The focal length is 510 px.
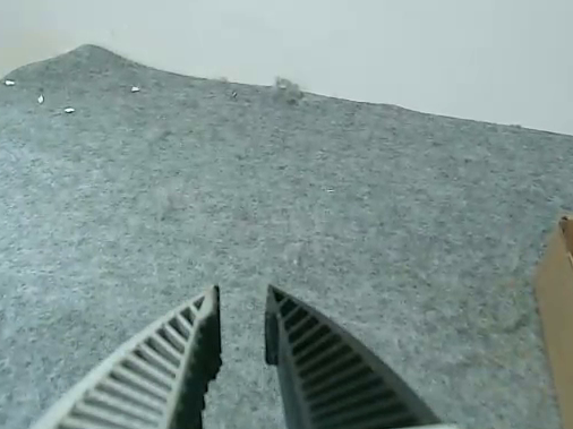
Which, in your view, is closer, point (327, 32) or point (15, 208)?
point (15, 208)

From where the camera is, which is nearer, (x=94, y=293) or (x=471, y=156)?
(x=94, y=293)

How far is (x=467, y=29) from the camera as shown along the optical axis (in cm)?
42.9

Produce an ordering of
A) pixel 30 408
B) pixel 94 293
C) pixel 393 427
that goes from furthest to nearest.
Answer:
pixel 94 293 → pixel 30 408 → pixel 393 427

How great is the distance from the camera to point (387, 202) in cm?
37.7

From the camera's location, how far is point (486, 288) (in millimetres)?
311

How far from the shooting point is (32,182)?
39.9 centimetres

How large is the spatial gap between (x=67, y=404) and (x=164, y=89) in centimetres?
47.0

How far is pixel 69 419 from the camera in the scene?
86 mm

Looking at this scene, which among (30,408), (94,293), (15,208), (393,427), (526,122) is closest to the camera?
(393,427)

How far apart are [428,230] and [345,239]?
5.8 centimetres

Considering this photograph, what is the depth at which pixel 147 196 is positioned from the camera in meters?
0.38

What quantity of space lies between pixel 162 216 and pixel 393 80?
0.25 m

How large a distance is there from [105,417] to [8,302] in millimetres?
256

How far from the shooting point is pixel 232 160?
42.1 cm

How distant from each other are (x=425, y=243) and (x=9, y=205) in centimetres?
30.2

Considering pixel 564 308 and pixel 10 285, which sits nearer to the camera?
pixel 564 308

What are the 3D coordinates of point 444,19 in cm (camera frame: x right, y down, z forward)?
(13.2, -16.2, 43.1)

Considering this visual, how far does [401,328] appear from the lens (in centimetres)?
28.7

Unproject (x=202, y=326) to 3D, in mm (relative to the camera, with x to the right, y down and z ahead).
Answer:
(-19, 25, 115)

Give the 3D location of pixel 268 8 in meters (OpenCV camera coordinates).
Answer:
(-0.016, -0.192, 0.477)

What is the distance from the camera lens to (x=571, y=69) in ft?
1.38

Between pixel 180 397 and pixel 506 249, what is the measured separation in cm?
29.4
